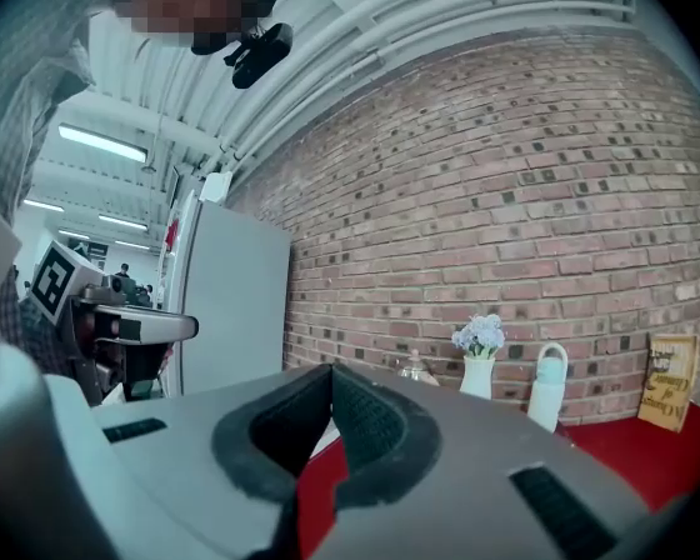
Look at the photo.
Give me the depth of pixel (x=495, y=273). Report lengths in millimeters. 500 millimeters
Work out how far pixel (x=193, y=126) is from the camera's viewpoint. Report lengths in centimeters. 127.8 centimeters
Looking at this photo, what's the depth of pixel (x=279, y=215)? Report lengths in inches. 48.4 inches
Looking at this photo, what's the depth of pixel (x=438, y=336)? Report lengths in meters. 0.579 meters
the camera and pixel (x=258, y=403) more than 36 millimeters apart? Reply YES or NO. YES
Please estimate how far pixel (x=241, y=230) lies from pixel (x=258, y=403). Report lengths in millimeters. 872 millimeters
